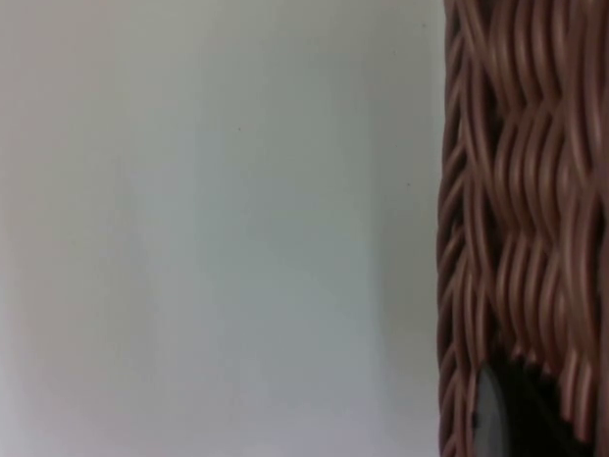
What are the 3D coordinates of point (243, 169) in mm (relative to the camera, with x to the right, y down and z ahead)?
(-29, -28, 287)

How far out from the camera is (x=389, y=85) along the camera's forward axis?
32.0cm

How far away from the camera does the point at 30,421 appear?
0.822ft

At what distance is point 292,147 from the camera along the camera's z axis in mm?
297

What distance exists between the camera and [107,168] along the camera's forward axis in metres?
0.261

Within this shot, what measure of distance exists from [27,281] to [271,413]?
128 mm

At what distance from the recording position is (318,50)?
0.302 metres

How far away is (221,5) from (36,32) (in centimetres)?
8.1

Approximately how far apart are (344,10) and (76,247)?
0.175 metres

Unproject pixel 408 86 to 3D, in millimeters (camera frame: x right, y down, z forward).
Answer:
(56, -76, 325)

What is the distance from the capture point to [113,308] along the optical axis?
26.3 centimetres

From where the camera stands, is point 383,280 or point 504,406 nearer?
point 504,406

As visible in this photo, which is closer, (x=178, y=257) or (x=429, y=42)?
(x=178, y=257)

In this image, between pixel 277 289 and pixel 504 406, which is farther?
pixel 277 289

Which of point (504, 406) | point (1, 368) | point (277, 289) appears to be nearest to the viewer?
point (504, 406)

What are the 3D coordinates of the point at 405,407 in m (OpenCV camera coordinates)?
(0.055, 0.098, 0.330)

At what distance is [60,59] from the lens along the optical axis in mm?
252

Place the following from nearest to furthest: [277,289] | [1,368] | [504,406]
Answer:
[504,406] → [1,368] → [277,289]

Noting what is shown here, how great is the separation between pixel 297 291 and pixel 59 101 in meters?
0.138

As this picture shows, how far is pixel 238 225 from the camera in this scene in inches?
11.26

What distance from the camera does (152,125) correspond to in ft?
0.880

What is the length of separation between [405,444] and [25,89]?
25.7 centimetres

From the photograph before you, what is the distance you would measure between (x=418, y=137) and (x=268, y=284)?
116mm
